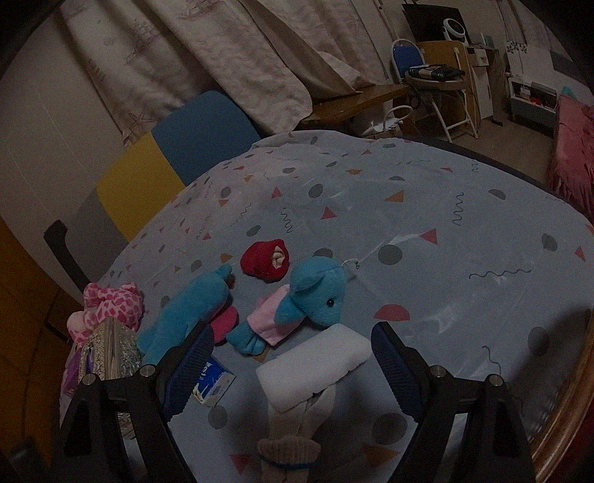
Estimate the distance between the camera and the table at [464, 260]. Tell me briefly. 20.1 centimetres from the camera.
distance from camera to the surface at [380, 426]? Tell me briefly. Around 14.1 centimetres.
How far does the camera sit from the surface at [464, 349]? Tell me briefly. It's 14.7 centimetres away.
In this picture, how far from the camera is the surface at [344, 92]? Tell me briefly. It's about 82.0 centimetres away.
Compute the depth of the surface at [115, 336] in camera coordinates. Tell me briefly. It's 25.7 centimetres away.
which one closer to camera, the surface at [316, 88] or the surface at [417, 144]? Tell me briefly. Going with the surface at [417, 144].
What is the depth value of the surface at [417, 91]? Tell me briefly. Estimated at 96.8 centimetres.
